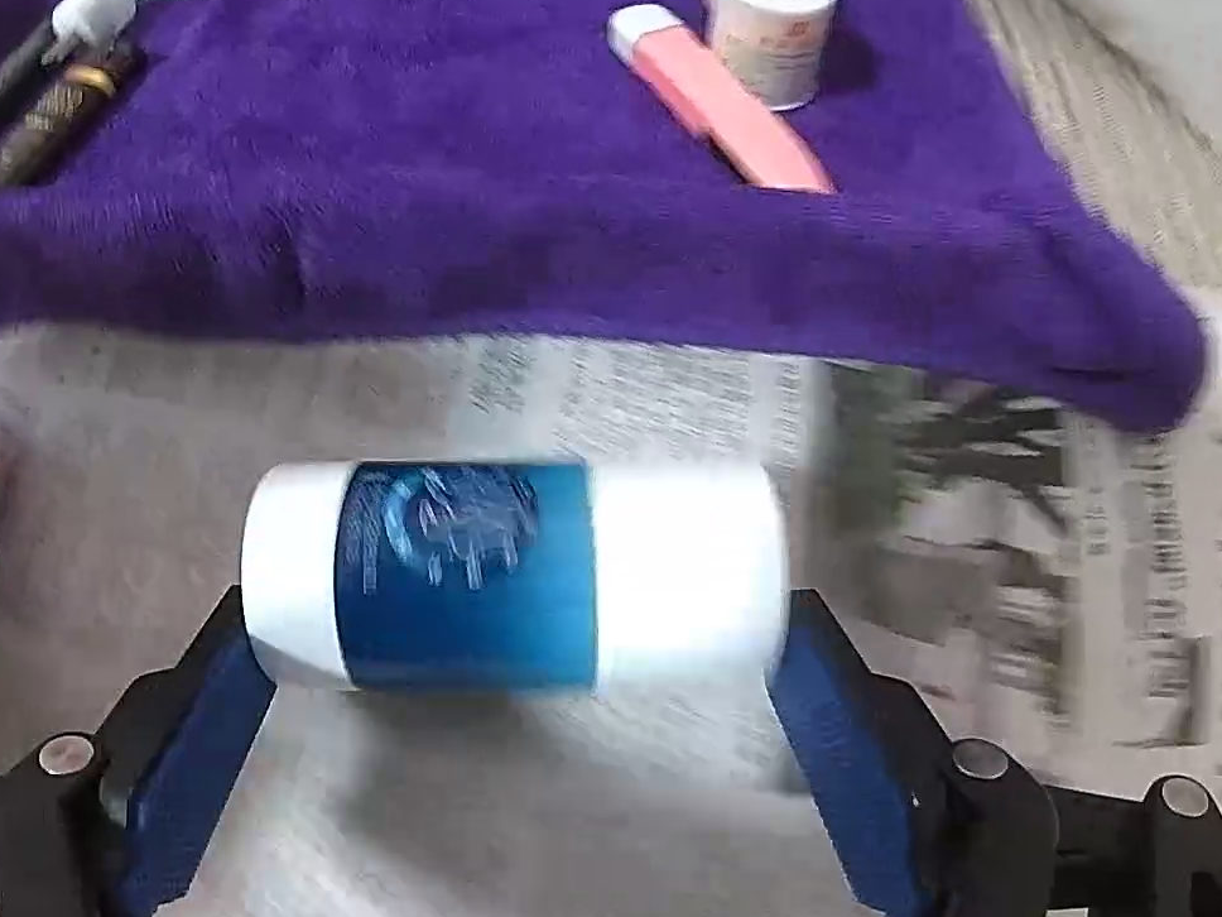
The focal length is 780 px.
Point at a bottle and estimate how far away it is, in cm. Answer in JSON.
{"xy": [378, 576], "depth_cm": 9.9}
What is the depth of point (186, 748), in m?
0.075
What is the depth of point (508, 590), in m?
0.099
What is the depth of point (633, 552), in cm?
10.1
